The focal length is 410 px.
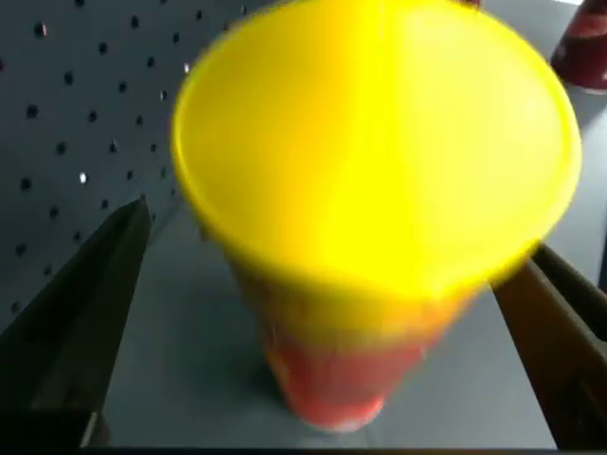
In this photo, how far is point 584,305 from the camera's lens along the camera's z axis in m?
0.088

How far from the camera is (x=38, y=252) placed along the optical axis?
0.225m

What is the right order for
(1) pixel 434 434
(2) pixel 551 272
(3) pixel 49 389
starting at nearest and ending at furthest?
(3) pixel 49 389 → (2) pixel 551 272 → (1) pixel 434 434

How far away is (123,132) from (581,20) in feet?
1.180

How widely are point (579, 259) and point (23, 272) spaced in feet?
1.101

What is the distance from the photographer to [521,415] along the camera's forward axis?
0.225m

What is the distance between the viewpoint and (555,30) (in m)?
0.400

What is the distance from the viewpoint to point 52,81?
0.203 meters

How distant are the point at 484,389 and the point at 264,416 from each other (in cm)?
12.5

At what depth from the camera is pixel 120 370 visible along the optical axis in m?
0.253

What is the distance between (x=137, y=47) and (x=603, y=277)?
32.1 cm

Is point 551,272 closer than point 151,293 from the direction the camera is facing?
Yes

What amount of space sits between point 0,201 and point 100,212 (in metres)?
0.064

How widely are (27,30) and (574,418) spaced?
24.4cm

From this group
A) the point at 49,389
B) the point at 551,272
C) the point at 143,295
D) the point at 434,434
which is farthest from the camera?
the point at 143,295

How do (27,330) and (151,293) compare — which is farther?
(151,293)

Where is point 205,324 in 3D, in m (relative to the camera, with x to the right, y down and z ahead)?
(-0.065, 0.064, 0.266)

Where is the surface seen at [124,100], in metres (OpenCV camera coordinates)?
(-0.111, -0.078, 0.249)

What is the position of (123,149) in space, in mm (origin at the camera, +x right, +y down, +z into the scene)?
(-116, -50, 260)

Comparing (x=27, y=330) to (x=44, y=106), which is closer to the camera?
(x=27, y=330)

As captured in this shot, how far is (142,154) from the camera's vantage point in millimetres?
276

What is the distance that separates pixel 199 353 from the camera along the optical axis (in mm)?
256

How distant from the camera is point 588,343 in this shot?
0.079 meters
